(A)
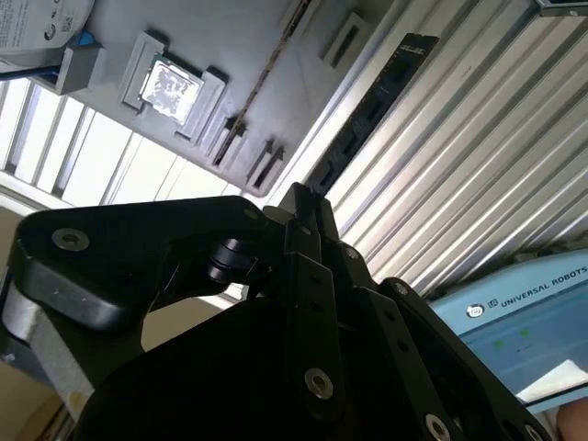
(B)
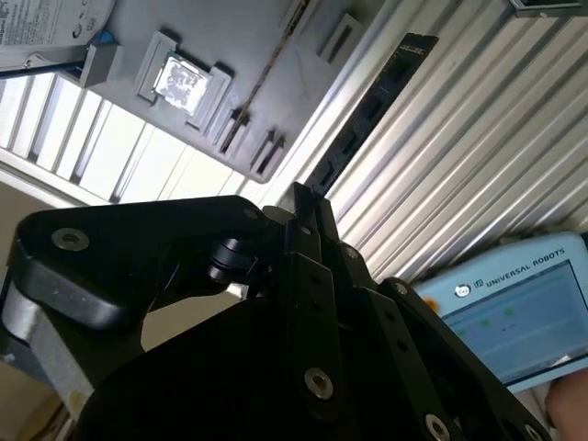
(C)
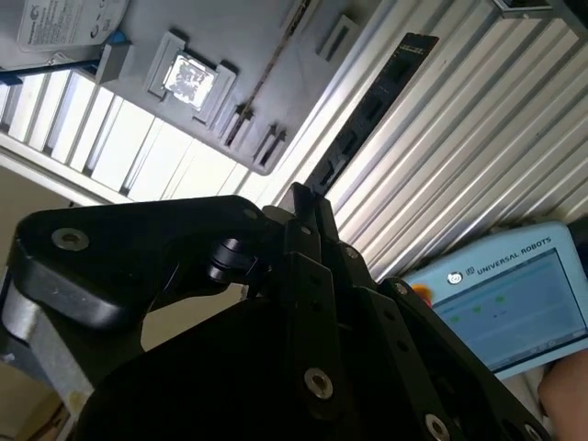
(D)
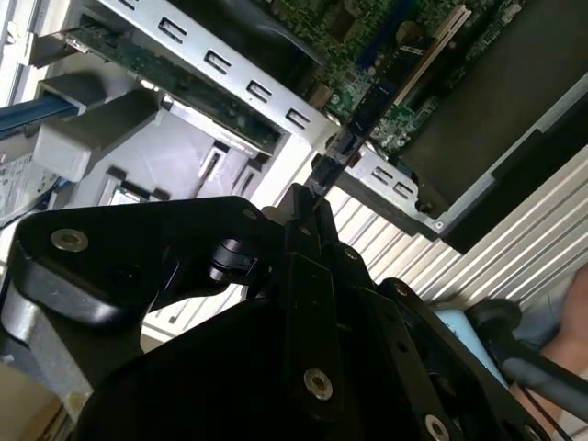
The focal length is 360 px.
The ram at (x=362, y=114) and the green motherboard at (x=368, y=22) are 19 cm apart.
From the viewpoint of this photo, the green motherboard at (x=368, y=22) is 29 cm away.
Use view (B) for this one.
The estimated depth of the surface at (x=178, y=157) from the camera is 34 cm.
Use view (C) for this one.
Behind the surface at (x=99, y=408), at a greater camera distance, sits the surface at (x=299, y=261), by 4 cm.
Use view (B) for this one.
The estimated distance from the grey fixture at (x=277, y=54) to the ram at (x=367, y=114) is 18 cm.
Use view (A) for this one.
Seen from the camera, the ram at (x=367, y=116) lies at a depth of 14 cm.
